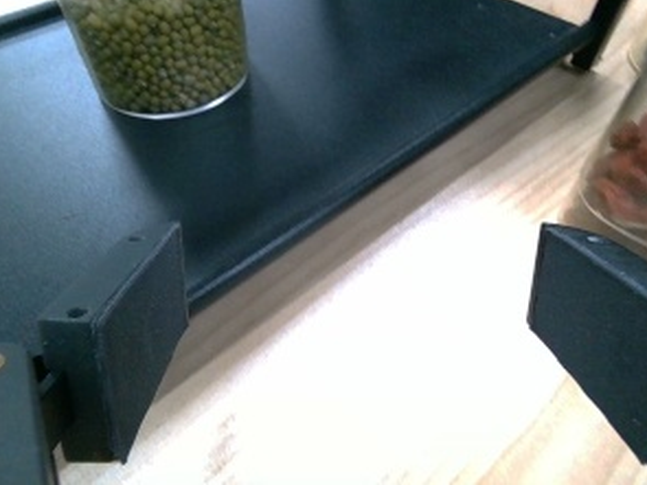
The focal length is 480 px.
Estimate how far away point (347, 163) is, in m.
0.170
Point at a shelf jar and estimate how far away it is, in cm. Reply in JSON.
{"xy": [150, 7], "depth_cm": 15.4}
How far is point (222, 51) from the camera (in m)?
0.178
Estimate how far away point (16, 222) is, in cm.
15.9
